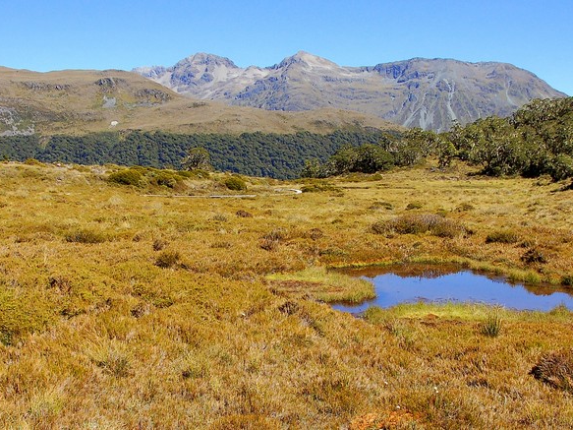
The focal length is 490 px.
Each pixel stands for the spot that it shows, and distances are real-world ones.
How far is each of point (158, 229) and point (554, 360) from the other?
21845 mm

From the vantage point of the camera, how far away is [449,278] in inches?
806

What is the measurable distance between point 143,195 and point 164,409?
148 feet

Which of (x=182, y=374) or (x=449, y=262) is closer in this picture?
(x=182, y=374)

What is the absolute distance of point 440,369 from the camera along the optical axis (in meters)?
9.83

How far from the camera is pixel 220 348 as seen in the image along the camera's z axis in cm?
1005

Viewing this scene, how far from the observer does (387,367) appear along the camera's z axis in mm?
9850

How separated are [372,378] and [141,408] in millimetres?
4236

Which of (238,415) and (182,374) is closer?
(238,415)

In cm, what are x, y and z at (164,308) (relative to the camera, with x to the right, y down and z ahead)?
(-318, 243, 1260)

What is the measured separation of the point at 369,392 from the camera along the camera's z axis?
849 cm

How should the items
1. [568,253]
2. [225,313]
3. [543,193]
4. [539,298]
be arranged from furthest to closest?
[543,193], [568,253], [539,298], [225,313]

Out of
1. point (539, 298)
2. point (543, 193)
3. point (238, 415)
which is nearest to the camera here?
point (238, 415)

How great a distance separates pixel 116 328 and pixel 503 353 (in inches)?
332

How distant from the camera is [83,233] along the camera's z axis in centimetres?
2393

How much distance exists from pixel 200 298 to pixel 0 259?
8.09m

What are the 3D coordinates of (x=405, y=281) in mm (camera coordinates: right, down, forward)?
(4842, 2729, 19952)

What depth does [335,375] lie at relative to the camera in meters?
9.05

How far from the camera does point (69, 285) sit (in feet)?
44.9

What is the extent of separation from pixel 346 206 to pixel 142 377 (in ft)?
137

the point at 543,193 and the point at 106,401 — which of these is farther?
the point at 543,193

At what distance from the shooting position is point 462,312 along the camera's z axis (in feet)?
48.9

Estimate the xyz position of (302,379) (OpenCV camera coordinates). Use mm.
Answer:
(286, 3019, 8953)
